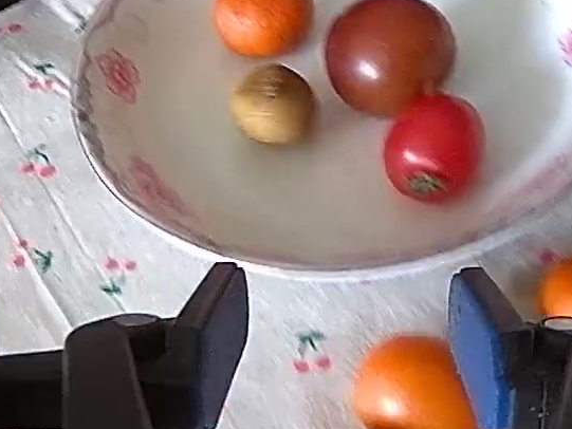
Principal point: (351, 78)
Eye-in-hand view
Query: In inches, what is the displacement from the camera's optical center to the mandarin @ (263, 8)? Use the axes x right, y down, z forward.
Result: (-1.1, -1.2, 10.5)
